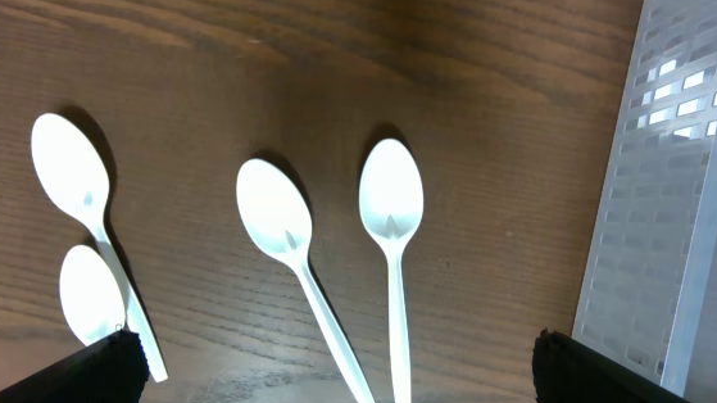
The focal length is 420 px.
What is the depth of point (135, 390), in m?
0.09
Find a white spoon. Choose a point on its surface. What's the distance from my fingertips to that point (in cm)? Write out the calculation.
Where the fingertips would meet: at (330, 355), depth ~ 9.5 cm
White spoon: at (90, 290), depth ~ 24.0 cm
Forward = object depth - fingertip depth = 24.0 - 9.5 = 14.5 cm
Right of the fingertips ~ -14.1 cm
Down from the fingertips ~ 1.4 cm
Total distance = sqrt(forward**2 + right**2 + down**2) = sqrt(14.5**2 + (-14.1)**2 + 1.4**2) = 20.3 cm
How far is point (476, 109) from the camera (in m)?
0.25
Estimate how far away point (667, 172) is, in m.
0.20
